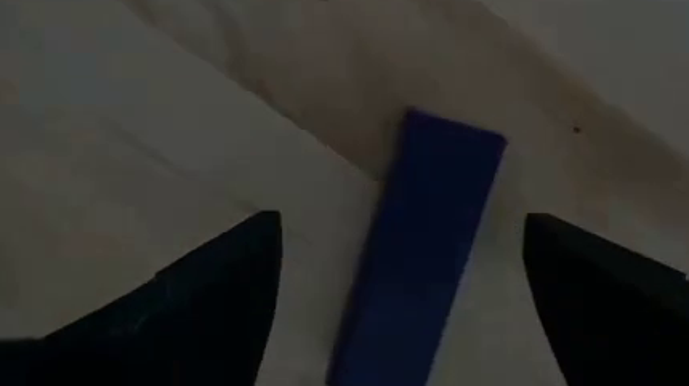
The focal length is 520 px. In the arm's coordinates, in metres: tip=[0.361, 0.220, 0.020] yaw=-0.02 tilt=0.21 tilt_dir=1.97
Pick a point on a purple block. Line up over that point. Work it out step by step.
Purple block: pixel (419, 255)
Going straight down, the gripper lands at: (406, 193)
Gap right in the image ≈ 0.003 m
Gap up in the image ≈ -0.017 m
Image right, in the arm's axes = (cos(yaw), sin(yaw)) = (cos(-0.02), sin(-0.02)) = (1.000, -0.020)
Image up, in the arm's axes = (-sin(yaw), cos(yaw)) = (0.020, 1.000)
Move = gap right × image right + gap up × image up = 0.003 × (1.000, -0.020) + (-0.017) × (0.020, 1.000) = (0.003, -0.017) m
New position = tip + move = (0.361, 0.220) + (0.003, -0.017) = (0.364, 0.203) m
Distance to move = √(0.003² + (-0.017)²) = 0.017 m
Already lined up (within 0.02 m)? 0.017 < 0.02, so yes
